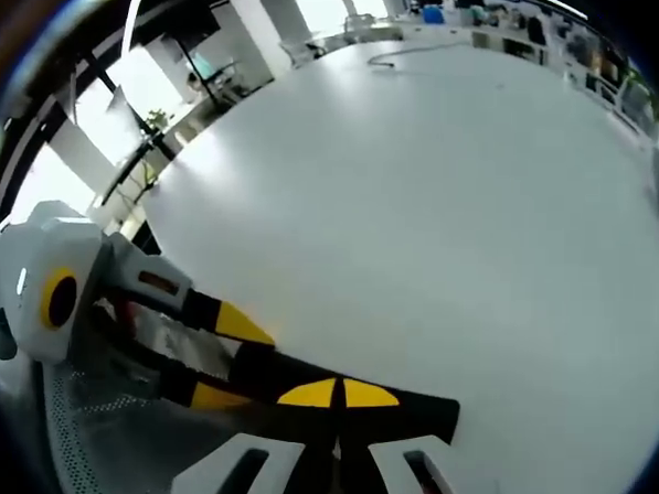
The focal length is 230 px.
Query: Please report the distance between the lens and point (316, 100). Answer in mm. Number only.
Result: 394
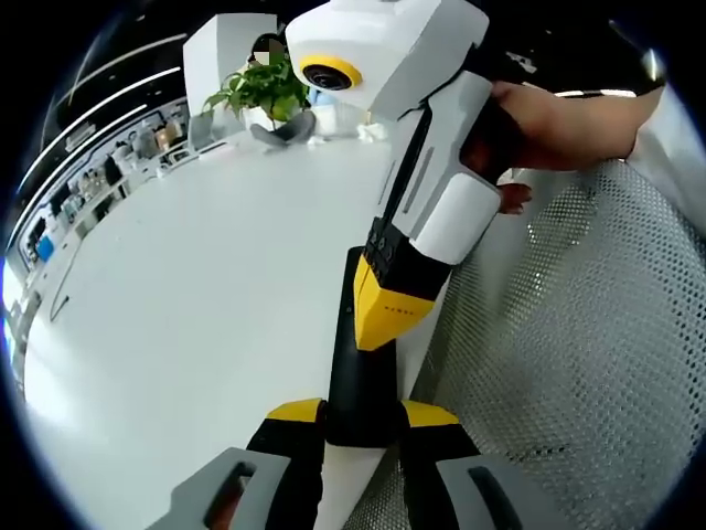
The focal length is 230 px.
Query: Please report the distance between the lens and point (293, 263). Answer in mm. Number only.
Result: 204
